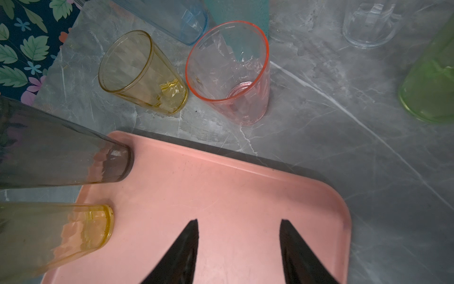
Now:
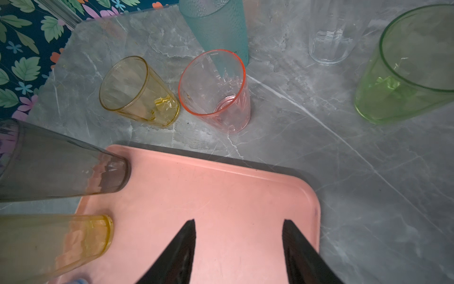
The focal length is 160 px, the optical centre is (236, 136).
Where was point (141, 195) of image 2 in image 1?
[144, 187]
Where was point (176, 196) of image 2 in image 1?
[180, 191]
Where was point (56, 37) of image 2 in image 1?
[64, 16]
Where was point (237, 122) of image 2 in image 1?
[253, 111]
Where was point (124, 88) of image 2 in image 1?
[127, 69]
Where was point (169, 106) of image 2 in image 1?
[176, 91]
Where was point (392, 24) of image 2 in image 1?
out of view
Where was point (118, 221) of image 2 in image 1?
[119, 213]
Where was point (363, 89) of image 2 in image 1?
[419, 77]
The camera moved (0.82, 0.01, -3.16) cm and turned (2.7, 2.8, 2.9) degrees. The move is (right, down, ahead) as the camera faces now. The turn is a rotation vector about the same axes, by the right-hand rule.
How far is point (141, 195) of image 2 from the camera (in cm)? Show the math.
In image 1: (144, 187)
Lens distortion: small
With the camera's turn undone = (144, 187) rotated by (-2.7, -2.8, -2.9) degrees = (135, 202)
Parallax in y = 202 − 195 = 7 px, too small to triangulate
Depth by eye ≈ 26.4 cm
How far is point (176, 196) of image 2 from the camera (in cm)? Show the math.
In image 1: (180, 191)
Lens distortion: small
With the camera's turn undone = (180, 191) rotated by (-2.7, -2.8, -2.9) degrees = (173, 204)
Parallax in y = 204 − 196 = 8 px, too small to triangulate
Depth by eye ≈ 24.8 cm
